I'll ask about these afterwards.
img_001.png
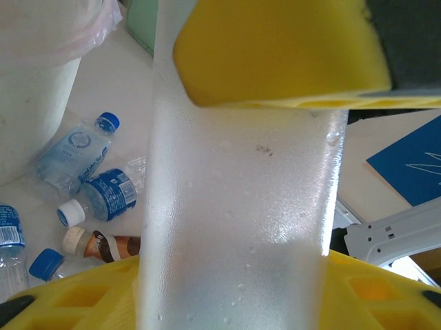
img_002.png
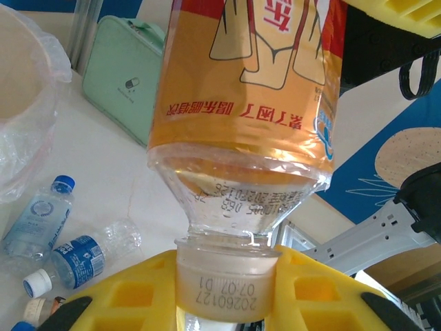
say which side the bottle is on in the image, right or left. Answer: left
